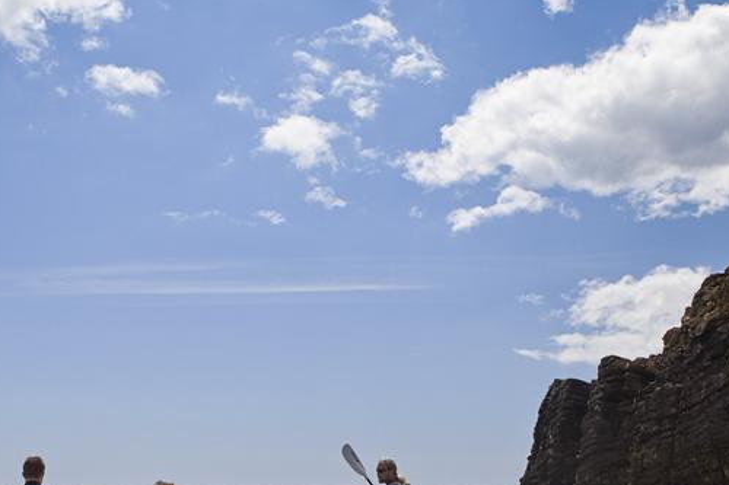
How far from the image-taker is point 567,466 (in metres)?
41.7

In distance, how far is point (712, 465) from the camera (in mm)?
29340

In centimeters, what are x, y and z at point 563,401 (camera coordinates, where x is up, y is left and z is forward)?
(-799, -984, 4331)

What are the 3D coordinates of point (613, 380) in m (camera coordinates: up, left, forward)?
(-6.21, -10.94, 38.71)

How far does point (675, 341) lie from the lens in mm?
34579

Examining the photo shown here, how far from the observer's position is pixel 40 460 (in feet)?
31.8

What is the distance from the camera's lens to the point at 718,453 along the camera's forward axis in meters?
29.2

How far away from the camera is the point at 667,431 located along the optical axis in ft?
107

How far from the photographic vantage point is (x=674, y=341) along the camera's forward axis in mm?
34893

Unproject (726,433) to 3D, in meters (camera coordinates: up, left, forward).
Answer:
(-6.38, -11.94, 29.02)

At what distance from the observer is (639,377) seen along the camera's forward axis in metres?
38.1

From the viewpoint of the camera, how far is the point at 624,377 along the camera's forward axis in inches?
1514
